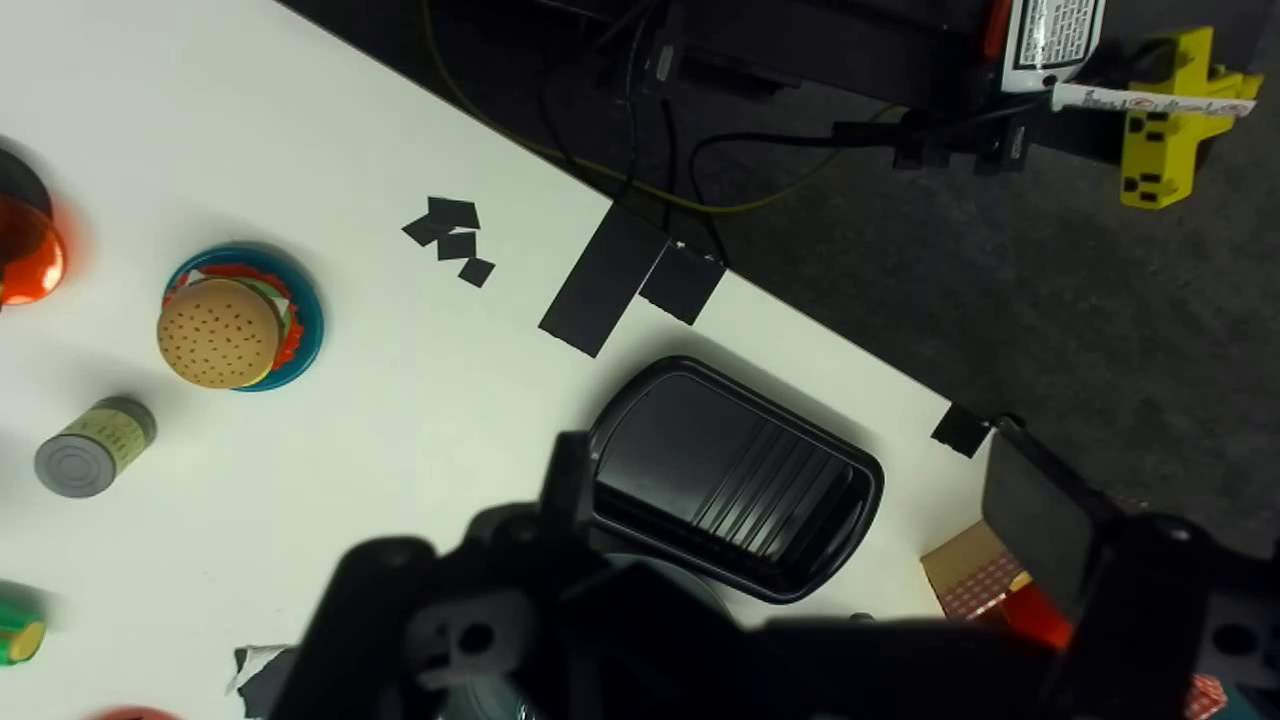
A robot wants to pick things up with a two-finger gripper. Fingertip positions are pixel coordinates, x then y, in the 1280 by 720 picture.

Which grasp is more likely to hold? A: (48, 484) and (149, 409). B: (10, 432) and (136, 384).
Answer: A

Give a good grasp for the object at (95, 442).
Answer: [[55, 411], [140, 479]]

